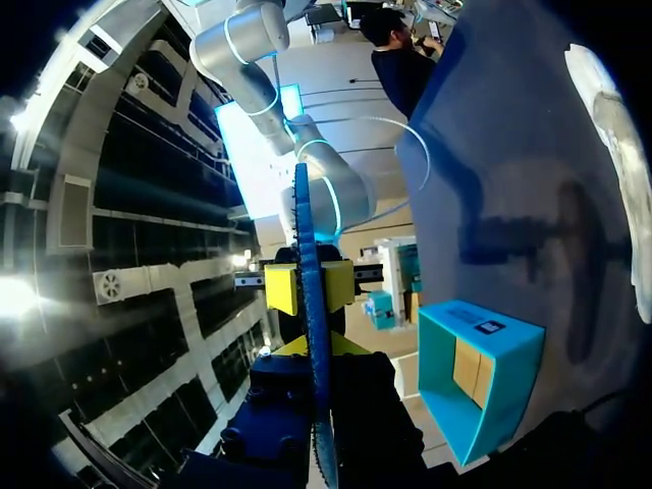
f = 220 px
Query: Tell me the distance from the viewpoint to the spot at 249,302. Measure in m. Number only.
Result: 5.99
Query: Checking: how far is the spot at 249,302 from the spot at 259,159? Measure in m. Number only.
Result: 5.27
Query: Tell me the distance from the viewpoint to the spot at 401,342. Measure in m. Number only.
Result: 2.43
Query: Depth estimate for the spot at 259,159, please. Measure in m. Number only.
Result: 1.54
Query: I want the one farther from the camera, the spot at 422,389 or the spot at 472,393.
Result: spot at 422,389
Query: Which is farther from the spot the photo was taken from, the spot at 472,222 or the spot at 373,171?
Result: spot at 373,171
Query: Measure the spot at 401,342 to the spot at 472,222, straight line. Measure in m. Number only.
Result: 2.42
